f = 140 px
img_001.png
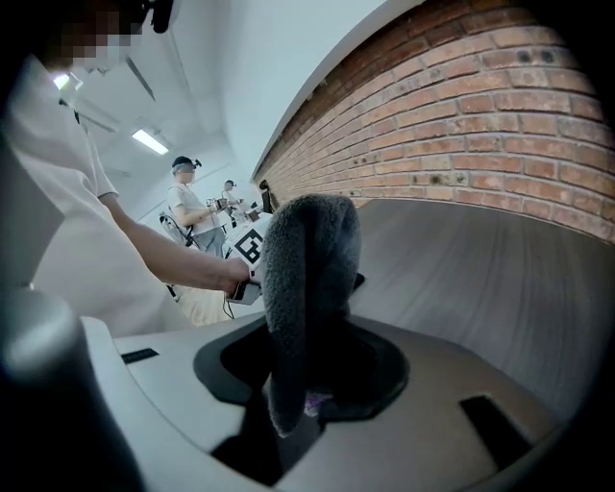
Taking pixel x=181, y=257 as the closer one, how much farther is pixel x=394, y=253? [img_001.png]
Subtracting the depth of pixel x=181, y=257 from that of pixel x=394, y=253 gives 0.119 m.
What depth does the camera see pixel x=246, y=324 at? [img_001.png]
Along the camera's viewing axis, pixel x=246, y=324 is 0.072 m out.
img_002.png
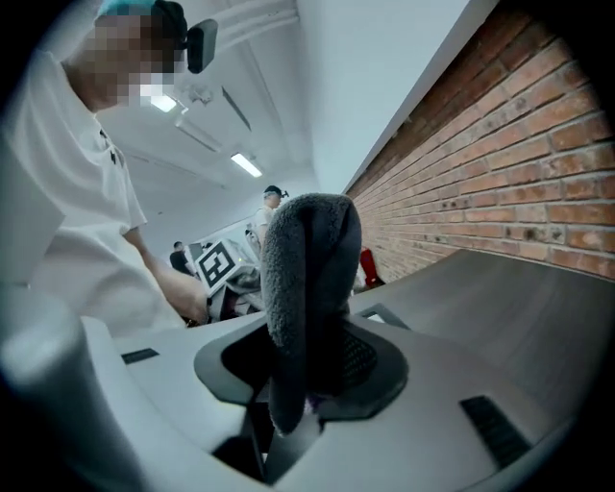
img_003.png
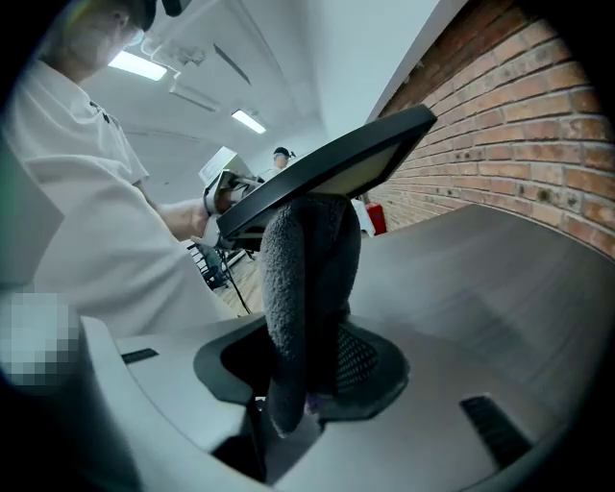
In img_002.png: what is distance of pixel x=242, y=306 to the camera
Pixel x=242, y=306 is at a depth of 0.177 m.
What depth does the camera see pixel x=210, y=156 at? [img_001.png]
The distance between the camera and pixel x=210, y=156 comes out to 3.052 m.
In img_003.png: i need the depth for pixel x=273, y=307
The range from the camera to pixel x=273, y=307 is 0.070 m.
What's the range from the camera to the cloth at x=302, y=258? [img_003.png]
The cloth at x=302, y=258 is at a depth of 0.074 m.
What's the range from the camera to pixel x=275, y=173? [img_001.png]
Pixel x=275, y=173 appears at a camera distance of 1.955 m.
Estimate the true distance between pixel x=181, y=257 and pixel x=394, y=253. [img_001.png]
The direct distance between pixel x=181, y=257 and pixel x=394, y=253 works out to 0.496 m.
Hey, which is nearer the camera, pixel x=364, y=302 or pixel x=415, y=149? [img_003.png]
Between pixel x=415, y=149 and pixel x=364, y=302, the nearer to the camera turns out to be pixel x=364, y=302.
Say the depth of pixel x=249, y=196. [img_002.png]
The range from the camera to pixel x=249, y=196 is 4.235 m.
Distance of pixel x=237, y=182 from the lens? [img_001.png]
Pixel x=237, y=182 sits 3.482 m from the camera.
